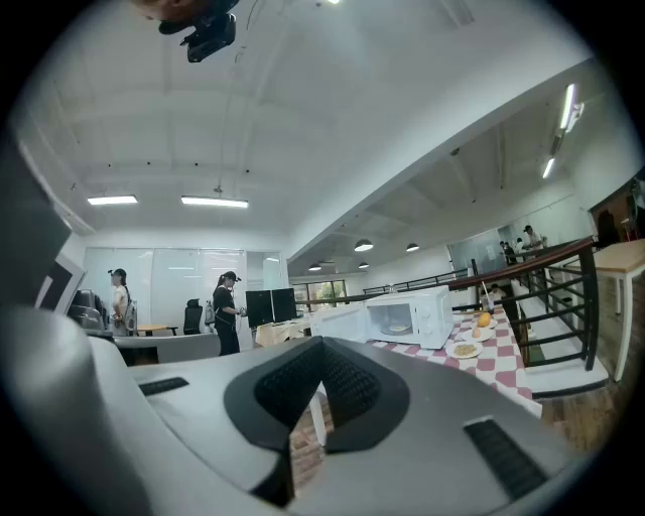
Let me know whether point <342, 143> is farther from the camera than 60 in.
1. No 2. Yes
2. Yes
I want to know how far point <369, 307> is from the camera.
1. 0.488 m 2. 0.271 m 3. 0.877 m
3. 0.877 m
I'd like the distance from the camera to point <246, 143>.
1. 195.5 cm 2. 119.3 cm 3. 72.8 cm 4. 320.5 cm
1. 195.5 cm
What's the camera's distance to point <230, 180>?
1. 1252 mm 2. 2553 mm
2. 2553 mm
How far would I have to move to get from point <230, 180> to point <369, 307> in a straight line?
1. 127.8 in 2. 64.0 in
1. 127.8 in
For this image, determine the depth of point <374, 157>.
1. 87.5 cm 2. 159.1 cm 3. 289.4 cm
2. 159.1 cm
